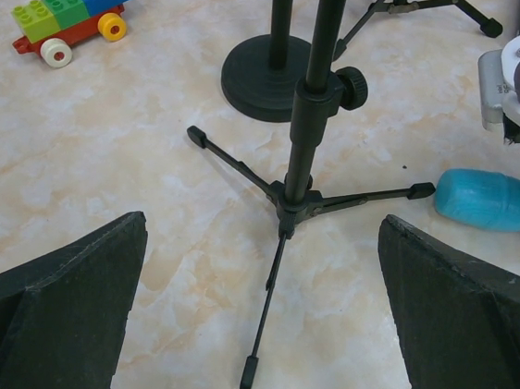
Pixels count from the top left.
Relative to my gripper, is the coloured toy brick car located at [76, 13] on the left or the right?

The answer is left.

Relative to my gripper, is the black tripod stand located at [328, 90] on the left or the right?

The answer is right.

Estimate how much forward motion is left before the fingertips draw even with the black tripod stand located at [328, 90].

Looks like 7.0 centimetres.

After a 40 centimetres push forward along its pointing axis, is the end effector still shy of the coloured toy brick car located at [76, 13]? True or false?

false

